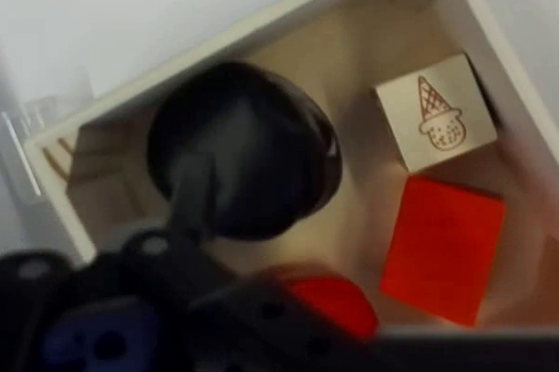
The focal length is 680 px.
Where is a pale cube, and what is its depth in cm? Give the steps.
Position in the image: (437, 112)
Edges: (390, 132), (484, 94)
Apparent size = √((484 − 390)² + (132 − 94)²) = 101 px
Real size ≈ 3.1 cm
Distance from the camera = focal length × real size / apparent size = 680 × 3.1 / 101 = 20.9 cm
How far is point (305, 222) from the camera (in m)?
0.24
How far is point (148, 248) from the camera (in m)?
0.12
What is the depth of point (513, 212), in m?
0.23
